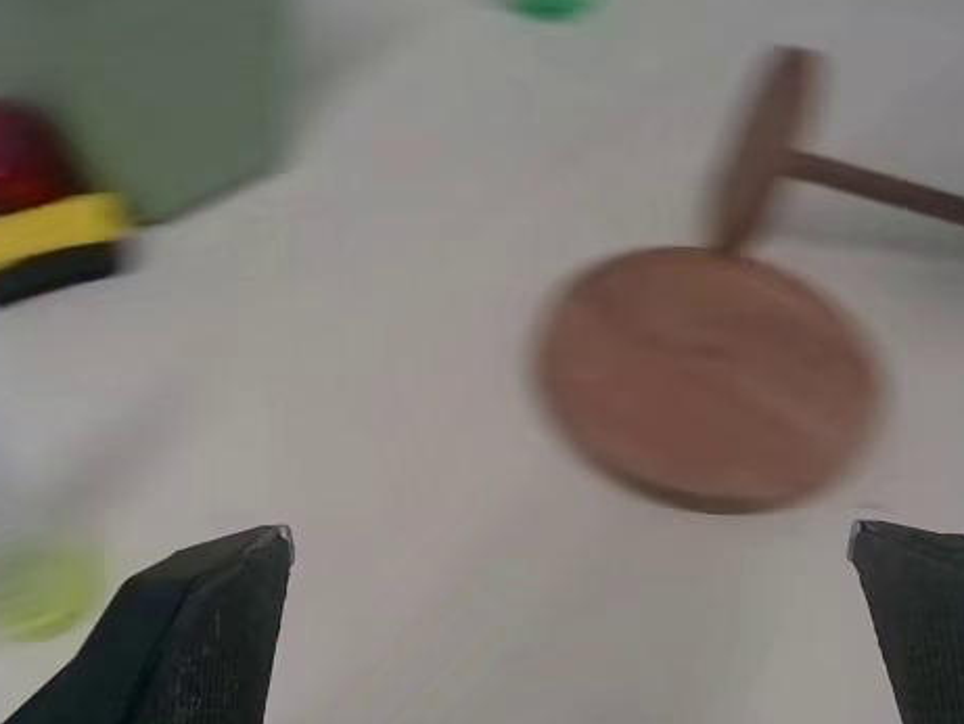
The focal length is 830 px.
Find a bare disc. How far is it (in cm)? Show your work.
Location: (703, 375)
Opposite edges: (557, 309), (857, 446)
Apparent size = sqrt((857 - 557)^2 + (446 - 309)^2) = 330 px
True size ≈ 12.9 cm
Depth = focal length * true size / apparent size = 830 * 12.9 / 330 = 32.4 cm
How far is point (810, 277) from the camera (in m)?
0.375
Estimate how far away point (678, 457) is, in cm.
29.9
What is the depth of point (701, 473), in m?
0.295
